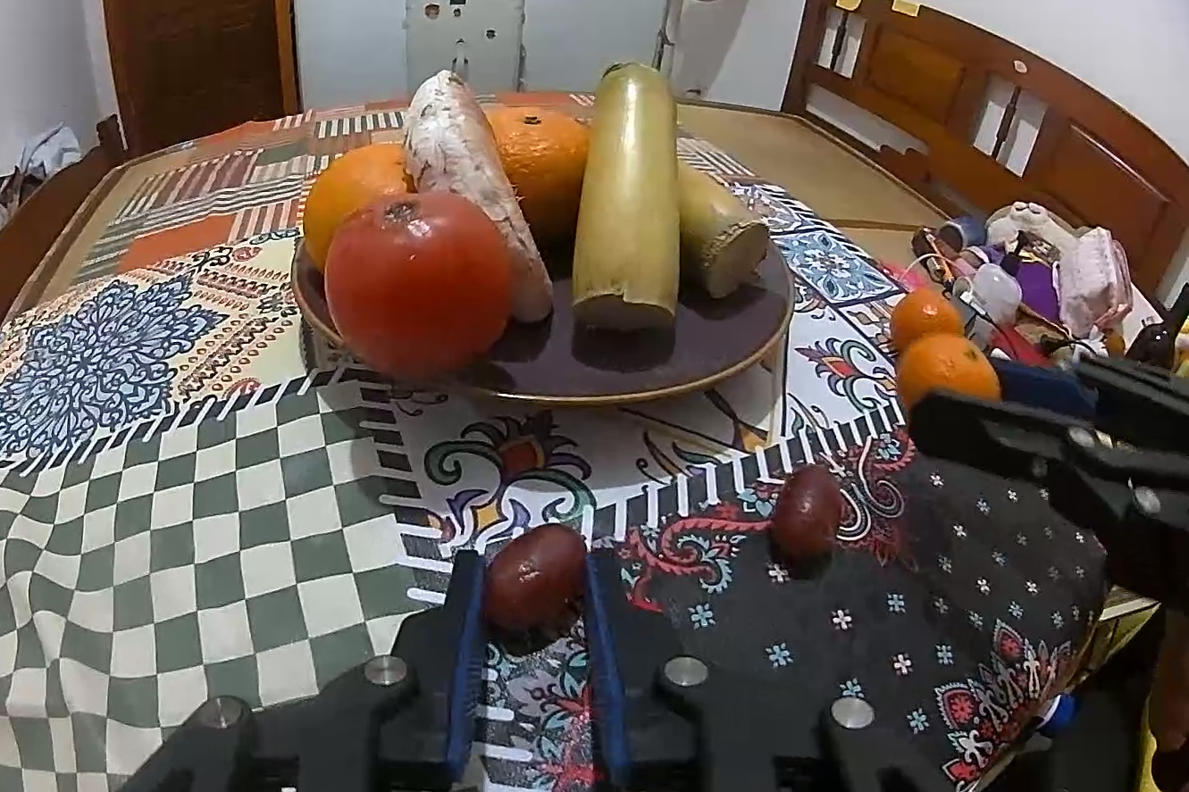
I'd like to know the width of the red tomato at pixel [414, 272]. Round it. -> The red tomato at pixel [414, 272]: about 2 inches.
Compare the brown date-like fruit at pixel [539, 571] with the dark plate at pixel [554, 362]: which one is closer to the camera? -> The brown date-like fruit is closest.
Checking: how far is the red tomato at pixel [414, 272] from my camera right now? Round it. -> 5 inches.
